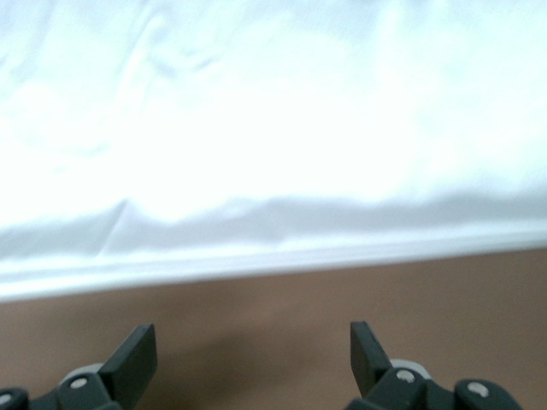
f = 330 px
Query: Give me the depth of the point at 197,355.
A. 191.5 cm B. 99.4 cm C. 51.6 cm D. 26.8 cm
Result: D. 26.8 cm
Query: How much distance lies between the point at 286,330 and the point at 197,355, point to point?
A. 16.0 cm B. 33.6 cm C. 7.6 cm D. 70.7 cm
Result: C. 7.6 cm
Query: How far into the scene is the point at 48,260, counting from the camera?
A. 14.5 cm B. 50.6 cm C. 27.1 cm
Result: C. 27.1 cm
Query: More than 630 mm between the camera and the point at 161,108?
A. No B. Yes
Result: A. No
